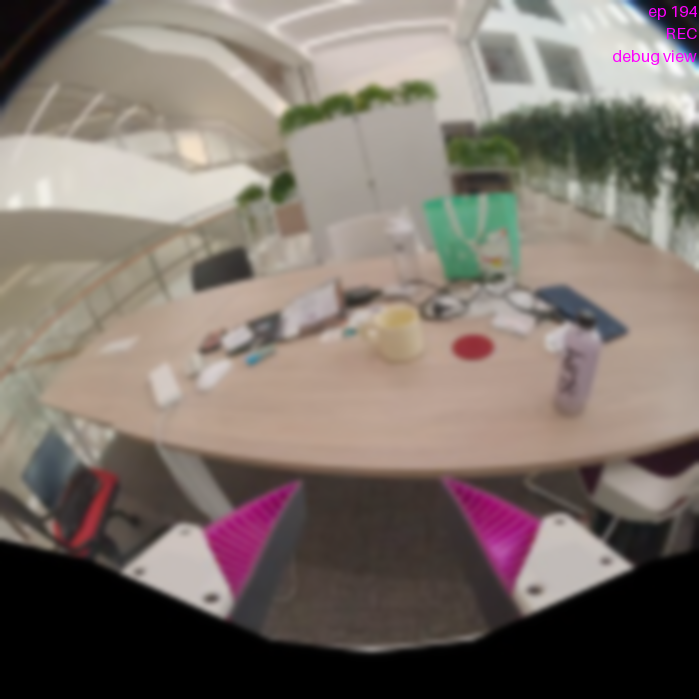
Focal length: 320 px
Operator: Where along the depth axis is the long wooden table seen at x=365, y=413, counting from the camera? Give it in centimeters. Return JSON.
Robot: {"result_cm": 56.5}
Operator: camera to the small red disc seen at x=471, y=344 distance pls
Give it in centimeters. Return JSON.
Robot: {"result_cm": 65.4}
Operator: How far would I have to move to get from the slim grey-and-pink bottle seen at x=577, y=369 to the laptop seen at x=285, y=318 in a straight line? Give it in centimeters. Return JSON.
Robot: {"result_cm": 80.8}
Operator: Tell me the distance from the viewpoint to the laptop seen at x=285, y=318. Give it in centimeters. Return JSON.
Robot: {"result_cm": 97.6}
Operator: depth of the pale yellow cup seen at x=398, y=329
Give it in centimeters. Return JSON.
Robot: {"result_cm": 62.2}
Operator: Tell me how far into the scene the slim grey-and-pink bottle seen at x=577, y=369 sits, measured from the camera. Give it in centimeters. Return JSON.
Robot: {"result_cm": 38.4}
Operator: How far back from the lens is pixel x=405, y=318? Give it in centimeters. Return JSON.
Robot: {"result_cm": 68.5}
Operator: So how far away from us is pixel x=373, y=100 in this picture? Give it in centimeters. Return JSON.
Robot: {"result_cm": 237.0}
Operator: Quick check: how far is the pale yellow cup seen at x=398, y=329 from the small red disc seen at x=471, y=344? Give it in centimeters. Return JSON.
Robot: {"result_cm": 17.1}
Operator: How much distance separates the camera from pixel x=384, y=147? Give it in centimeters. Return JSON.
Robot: {"result_cm": 259.7}
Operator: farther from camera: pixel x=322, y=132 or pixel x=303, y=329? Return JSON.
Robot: {"result": "pixel x=322, y=132"}
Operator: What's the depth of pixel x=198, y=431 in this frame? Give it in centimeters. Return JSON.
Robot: {"result_cm": 63.4}
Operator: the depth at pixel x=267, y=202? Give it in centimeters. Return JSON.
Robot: {"result_cm": 339.9}
